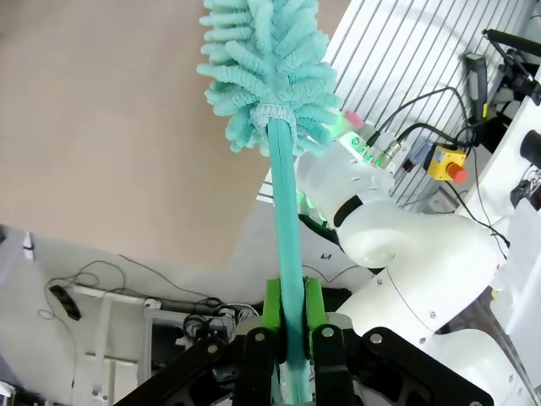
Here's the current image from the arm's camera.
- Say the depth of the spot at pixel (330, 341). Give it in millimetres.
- 94 millimetres.
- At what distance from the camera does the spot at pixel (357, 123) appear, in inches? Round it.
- 22 inches.
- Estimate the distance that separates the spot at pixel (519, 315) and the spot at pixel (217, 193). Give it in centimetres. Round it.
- 88 centimetres.
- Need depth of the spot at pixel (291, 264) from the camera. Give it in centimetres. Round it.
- 13 centimetres.
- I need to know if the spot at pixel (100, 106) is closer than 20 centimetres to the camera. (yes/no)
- No.
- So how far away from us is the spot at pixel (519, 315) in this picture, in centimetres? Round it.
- 64 centimetres.
